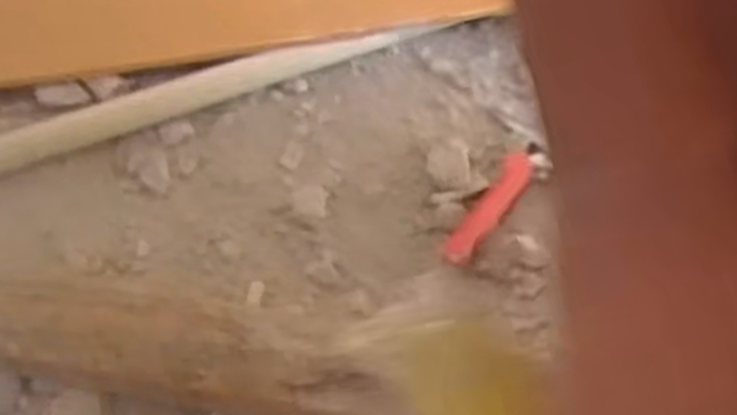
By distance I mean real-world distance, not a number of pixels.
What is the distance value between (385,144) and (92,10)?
0.686 feet

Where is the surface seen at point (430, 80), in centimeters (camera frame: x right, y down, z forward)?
(4.1, -8.5, 75.2)

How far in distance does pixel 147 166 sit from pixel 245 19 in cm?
12.3

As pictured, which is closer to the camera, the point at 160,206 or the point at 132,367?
the point at 132,367

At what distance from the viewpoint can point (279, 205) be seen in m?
0.689

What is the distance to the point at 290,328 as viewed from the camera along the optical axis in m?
0.589

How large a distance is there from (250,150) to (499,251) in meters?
0.175

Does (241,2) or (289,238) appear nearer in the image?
(289,238)

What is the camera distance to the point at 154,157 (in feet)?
2.330

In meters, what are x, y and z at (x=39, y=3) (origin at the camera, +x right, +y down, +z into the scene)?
(-0.212, -0.132, 0.760)

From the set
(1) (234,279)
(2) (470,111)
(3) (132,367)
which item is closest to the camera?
(3) (132,367)

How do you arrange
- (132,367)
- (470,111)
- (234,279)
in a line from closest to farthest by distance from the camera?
(132,367)
(234,279)
(470,111)

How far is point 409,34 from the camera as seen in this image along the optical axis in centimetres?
75.7

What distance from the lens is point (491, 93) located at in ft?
2.430

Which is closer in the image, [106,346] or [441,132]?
[106,346]

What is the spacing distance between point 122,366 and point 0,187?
0.566 feet

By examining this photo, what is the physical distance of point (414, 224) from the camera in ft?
2.218

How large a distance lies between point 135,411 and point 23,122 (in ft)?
0.711

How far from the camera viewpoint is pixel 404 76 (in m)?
0.754

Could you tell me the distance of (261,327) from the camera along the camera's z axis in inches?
22.90

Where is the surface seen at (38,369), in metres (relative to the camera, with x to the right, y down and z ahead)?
(-0.166, 0.082, 0.593)

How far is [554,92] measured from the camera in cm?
24.3

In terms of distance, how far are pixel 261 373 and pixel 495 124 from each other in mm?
249
